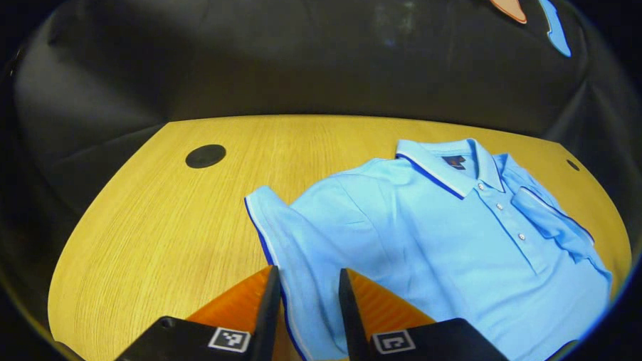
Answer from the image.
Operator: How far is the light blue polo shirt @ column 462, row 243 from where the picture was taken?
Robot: 6.6 inches
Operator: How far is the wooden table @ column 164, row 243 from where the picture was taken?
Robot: 5.7 inches
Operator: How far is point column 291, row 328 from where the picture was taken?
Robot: 4.0 inches
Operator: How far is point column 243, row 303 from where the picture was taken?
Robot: 3.5 inches
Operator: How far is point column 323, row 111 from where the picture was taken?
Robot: 13.4 inches
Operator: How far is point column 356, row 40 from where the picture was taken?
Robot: 10.3 inches
